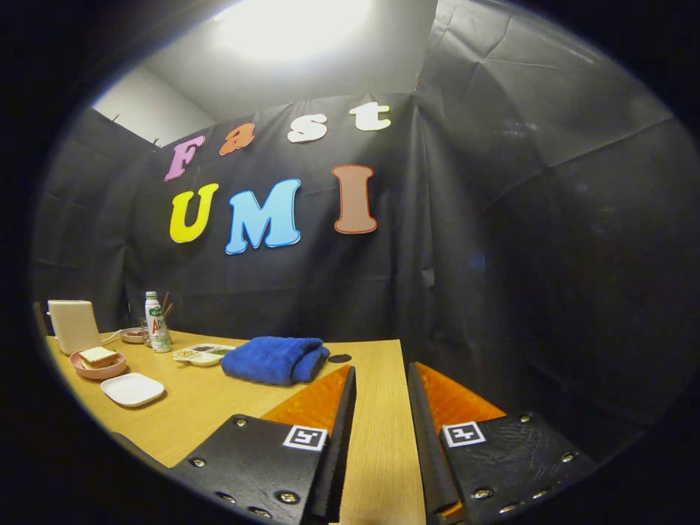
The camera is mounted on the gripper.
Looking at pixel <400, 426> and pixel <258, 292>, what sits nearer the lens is pixel <400, 426>.
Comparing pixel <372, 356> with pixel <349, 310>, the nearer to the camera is pixel <372, 356>.
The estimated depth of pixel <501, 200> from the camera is 20.0in.
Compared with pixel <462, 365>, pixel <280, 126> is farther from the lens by 16.9in.
